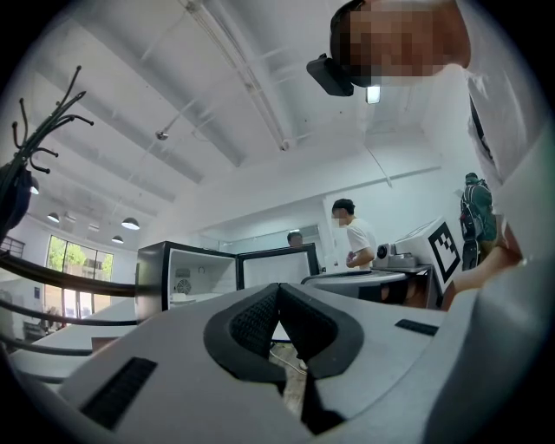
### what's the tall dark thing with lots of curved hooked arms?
a coat rack

### in the picture how much farther away the surface at (338, 163) is than the door at (276, 270)
Use feet. Round it.
6

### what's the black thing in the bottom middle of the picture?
it's the pair of gripper jaws.

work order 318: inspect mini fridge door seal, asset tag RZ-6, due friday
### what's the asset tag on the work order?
RZ-6

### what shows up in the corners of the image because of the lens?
dark rounded vignetting

